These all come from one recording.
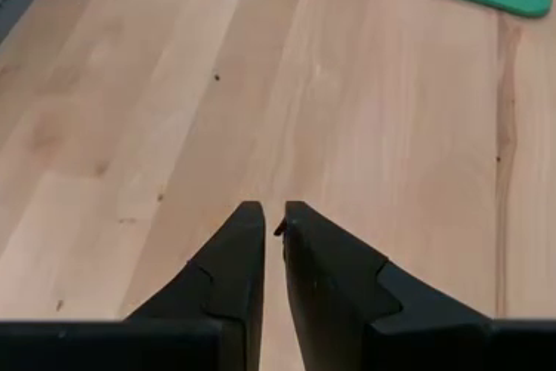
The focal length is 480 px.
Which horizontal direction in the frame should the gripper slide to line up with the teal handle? right
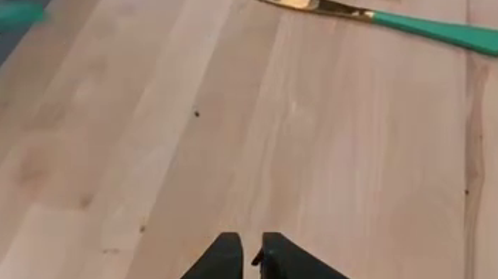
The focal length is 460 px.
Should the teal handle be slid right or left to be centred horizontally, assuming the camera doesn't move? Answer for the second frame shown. left
